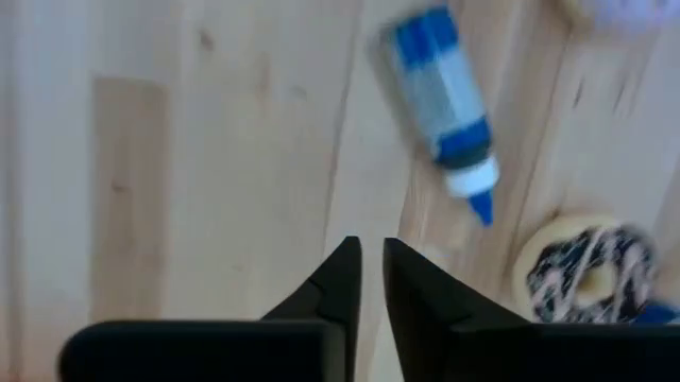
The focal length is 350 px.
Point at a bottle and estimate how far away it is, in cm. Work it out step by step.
Location: (430, 63)
Edges: (420, 131), (484, 108)
Size in the image = sqrt((484 - 420)^2 + (131 - 108)^2) = 68 px
True size ≈ 3.3 cm
Distance = focal length * true size / size in the image = 350 * 3.3 / 68 = 17.0 cm
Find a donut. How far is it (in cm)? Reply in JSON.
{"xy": [584, 271], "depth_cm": 20.0}
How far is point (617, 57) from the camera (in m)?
0.202
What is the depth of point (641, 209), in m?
0.226
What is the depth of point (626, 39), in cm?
20.0
